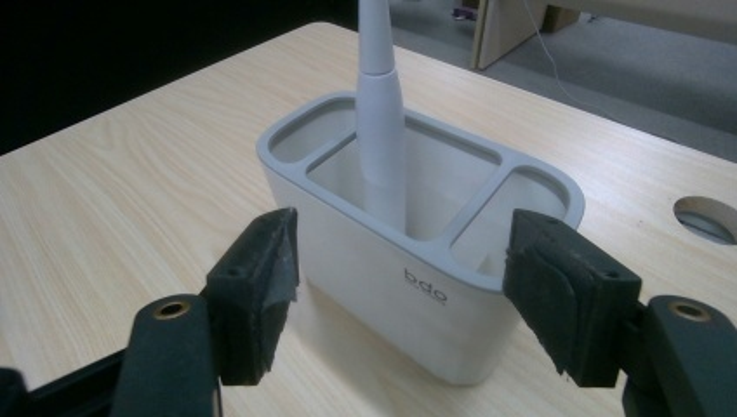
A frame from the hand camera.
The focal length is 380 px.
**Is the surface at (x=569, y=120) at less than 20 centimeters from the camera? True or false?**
false

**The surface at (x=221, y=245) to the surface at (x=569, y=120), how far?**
35.1 centimeters

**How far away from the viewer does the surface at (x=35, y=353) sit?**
24.0 centimeters

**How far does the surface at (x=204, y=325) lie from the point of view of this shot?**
6.0 centimeters

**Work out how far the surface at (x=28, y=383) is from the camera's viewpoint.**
22.8 centimeters

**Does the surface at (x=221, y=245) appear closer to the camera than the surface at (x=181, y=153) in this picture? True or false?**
true

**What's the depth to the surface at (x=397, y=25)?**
228.8 centimeters

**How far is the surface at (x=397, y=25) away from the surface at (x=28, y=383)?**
242.4 centimeters

